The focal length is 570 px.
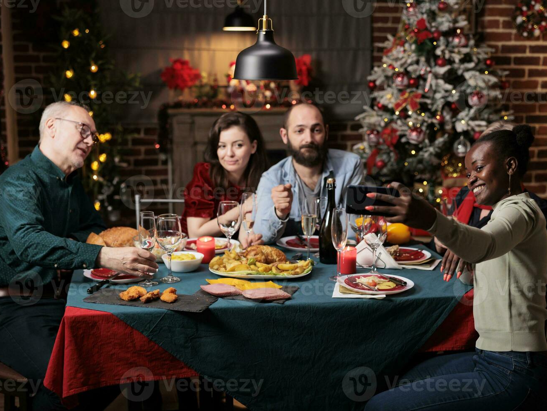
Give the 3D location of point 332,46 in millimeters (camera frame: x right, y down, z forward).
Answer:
(590, -1587, 5715)

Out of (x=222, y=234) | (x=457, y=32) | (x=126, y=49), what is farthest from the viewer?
(x=126, y=49)

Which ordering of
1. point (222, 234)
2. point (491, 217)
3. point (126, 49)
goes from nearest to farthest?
point (491, 217), point (222, 234), point (126, 49)

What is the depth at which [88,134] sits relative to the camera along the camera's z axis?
2.35 metres

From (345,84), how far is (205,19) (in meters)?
1.52

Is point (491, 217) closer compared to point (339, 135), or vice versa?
point (491, 217)

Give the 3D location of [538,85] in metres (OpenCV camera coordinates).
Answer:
(2.42, -1.09, 5.22)

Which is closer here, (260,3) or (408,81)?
(408,81)

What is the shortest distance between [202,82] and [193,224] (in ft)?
9.46

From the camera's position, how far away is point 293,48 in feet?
18.7

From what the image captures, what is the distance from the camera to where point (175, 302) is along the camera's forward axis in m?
1.68

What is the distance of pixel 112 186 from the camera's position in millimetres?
5087

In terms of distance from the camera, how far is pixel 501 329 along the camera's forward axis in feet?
5.16

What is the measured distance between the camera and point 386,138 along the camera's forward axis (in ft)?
15.2

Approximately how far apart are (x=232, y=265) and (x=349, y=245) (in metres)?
0.55

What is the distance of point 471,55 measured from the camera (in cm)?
451

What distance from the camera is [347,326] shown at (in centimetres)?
172

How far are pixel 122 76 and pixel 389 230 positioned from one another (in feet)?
12.1

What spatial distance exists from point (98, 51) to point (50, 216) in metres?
3.07

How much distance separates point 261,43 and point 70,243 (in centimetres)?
101

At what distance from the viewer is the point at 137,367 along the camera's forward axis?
1650mm

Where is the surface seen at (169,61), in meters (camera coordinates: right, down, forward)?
(-1.01, -1.39, 5.55)

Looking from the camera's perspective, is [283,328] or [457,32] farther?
[457,32]
